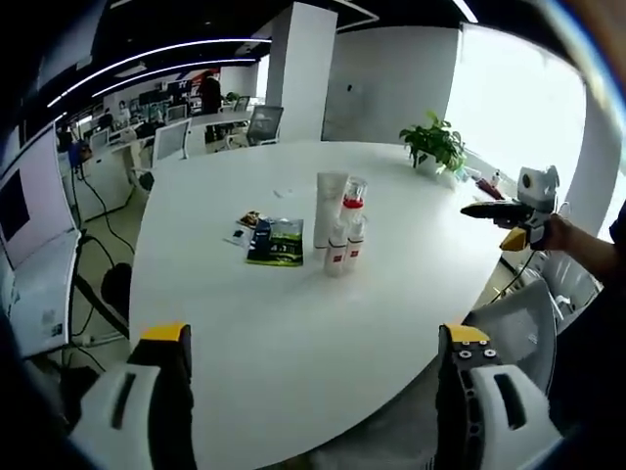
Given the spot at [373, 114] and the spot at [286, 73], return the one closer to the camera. spot at [286, 73]
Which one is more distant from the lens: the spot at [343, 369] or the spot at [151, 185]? spot at [151, 185]
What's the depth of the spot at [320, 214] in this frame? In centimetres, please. 36.9
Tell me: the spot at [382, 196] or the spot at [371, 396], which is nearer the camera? spot at [371, 396]
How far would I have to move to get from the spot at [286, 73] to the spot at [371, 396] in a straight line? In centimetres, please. 306.5
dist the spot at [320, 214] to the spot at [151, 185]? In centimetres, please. 179.1
